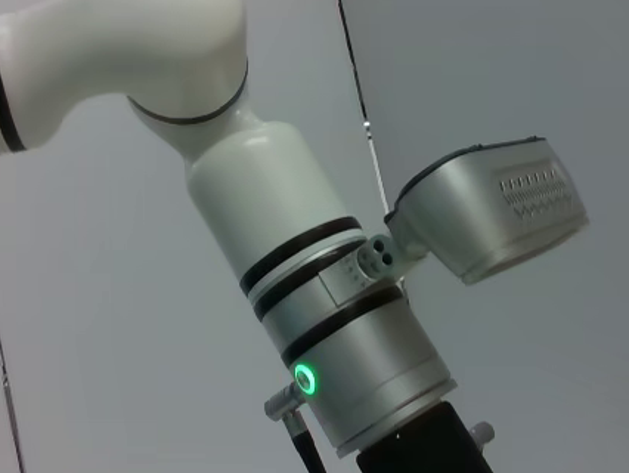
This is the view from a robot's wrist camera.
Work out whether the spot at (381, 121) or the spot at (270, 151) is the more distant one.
The spot at (381, 121)
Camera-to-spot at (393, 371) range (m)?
0.370 meters
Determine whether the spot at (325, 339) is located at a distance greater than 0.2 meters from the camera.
Yes
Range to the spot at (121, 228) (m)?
0.860 meters
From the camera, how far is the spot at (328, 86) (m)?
0.970 meters
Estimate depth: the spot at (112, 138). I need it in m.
0.868 meters
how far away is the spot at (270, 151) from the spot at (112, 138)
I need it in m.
0.501 meters
